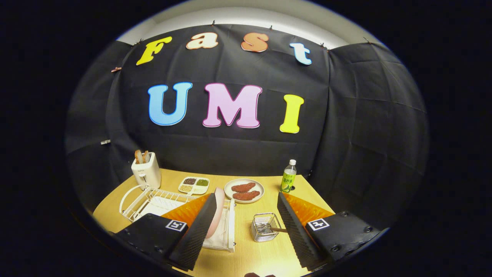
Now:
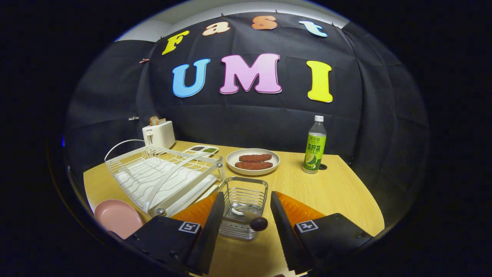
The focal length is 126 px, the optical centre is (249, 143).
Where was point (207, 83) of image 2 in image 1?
[188, 113]
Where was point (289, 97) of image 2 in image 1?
[264, 131]
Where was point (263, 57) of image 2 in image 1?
[247, 90]
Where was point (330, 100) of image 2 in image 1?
[297, 131]
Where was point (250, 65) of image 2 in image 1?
[233, 98]
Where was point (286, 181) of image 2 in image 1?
[271, 202]
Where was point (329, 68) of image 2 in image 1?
[302, 101]
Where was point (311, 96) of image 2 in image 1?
[282, 129]
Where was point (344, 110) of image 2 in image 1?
[306, 137]
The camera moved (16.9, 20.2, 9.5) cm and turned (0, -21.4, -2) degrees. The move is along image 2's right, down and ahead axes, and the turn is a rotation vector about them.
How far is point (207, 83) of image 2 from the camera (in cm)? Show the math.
Same point in image 1: (188, 113)
Lens distortion: too large to triangulate
Estimated depth ≈ 65.2 cm
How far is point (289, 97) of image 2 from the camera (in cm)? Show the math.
Same point in image 1: (264, 131)
Lens distortion: too large to triangulate
Estimated depth ≈ 61.3 cm
